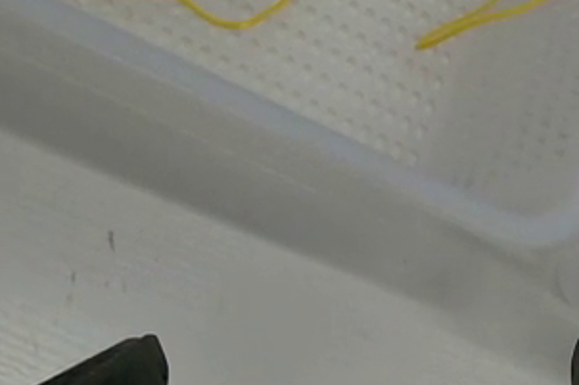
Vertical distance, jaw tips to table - 7.7 inches
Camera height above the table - 13.2 inches
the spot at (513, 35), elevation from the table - 1.4 inches
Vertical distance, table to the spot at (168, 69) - 4.1 inches
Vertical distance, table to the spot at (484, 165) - 1.7 inches
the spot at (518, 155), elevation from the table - 2.5 inches
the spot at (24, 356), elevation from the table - 0.0 inches
